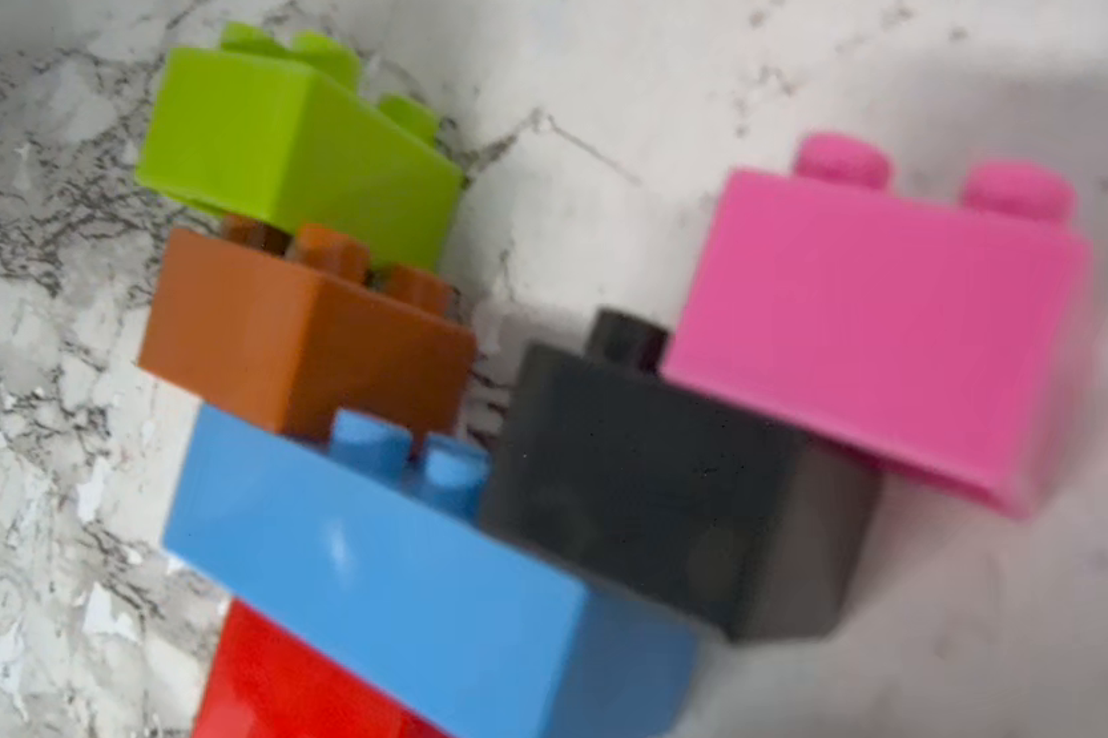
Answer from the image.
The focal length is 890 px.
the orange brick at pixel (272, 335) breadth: 2.4 cm
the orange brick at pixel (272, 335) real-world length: 4.3 cm
